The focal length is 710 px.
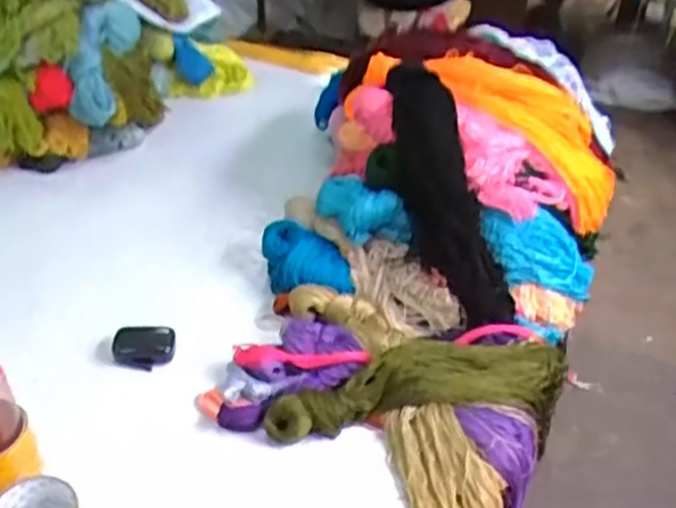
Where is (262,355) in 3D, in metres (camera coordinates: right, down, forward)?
(-0.094, 0.126, 0.878)

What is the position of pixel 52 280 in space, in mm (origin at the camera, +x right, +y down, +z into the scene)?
(-410, 38, 1019)

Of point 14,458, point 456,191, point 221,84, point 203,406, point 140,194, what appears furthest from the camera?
point 221,84

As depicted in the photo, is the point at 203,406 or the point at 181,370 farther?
the point at 181,370

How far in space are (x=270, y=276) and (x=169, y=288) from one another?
0.507ft

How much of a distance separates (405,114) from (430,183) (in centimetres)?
10.6

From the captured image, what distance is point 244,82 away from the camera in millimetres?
1604

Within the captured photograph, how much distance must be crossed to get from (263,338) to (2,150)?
0.641m

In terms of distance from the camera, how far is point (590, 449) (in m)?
1.615

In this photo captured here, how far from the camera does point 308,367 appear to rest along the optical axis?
2.917 ft

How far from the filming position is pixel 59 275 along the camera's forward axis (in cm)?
103.1

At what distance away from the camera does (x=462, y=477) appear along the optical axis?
771mm

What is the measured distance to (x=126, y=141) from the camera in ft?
4.474

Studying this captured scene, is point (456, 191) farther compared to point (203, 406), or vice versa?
point (456, 191)

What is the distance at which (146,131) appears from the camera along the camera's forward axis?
4.616 ft

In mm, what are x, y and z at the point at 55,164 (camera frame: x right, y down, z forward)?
(-516, -163, 1292)

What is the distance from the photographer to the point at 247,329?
97.7 cm

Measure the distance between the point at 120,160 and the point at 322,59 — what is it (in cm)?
68.5

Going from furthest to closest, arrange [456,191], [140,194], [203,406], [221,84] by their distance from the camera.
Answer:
[221,84], [140,194], [456,191], [203,406]

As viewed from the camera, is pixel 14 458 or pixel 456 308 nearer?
pixel 14 458

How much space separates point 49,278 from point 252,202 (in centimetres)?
38.3

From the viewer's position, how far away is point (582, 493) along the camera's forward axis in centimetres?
154.4

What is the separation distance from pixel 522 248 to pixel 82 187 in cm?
75.8
